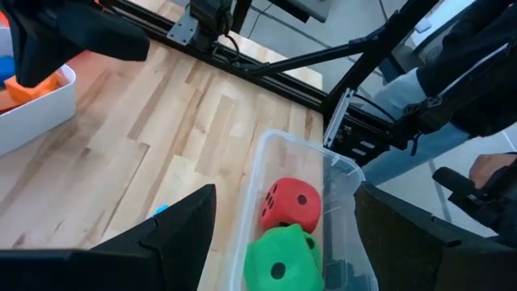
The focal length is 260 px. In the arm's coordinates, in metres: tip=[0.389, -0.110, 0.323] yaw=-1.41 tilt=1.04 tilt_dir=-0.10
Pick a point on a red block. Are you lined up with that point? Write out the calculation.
Red block: at (292, 206)
Going straight down, the gripper lands: below the image
Error right in the image ≈ 0.157 m
Error up in the image ≈ 0.127 m
Image right, in the arm's axes = (cos(yaw), sin(yaw)) = (cos(-1.41), sin(-1.41)) = (0.160, -0.987)
Image up, in the arm's axes = (-sin(yaw), cos(yaw)) = (0.987, 0.160)
Move = error right · image right + error up · image up = 0.157 · (0.160, -0.987) + 0.127 · (0.987, 0.160) = (0.150, -0.135) m
Target = tip + move = (0.389, -0.110) + (0.150, -0.135) = (0.539, -0.245) m
Length of the move = √(0.150² + (-0.135)²) = 0.202 m
Lined up (within 0.02 m)? 0.202 ≥ 0.02, so no
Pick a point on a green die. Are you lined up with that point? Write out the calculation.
Green die: at (283, 267)
Going straight down, the gripper lands: below the image
Error right in the image ≈ 0.099 m
Error up in the image ≈ 0.016 m
Image right, in the arm's axes = (cos(yaw), sin(yaw)) = (cos(-1.41), sin(-1.41)) = (0.160, -0.987)
Image up, in the arm's axes = (-sin(yaw), cos(yaw)) = (0.987, 0.160)
Move = error right · image right + error up · image up = 0.099 · (0.160, -0.987) + 0.016 · (0.987, 0.160) = (0.032, -0.095) m
Target = tip + move = (0.389, -0.110) + (0.032, -0.095) = (0.421, -0.205) m
Length of the move = √(0.032² + (-0.095)²) = 0.100 m
Lined up (within 0.02 m)? 0.100 ≥ 0.02, so no
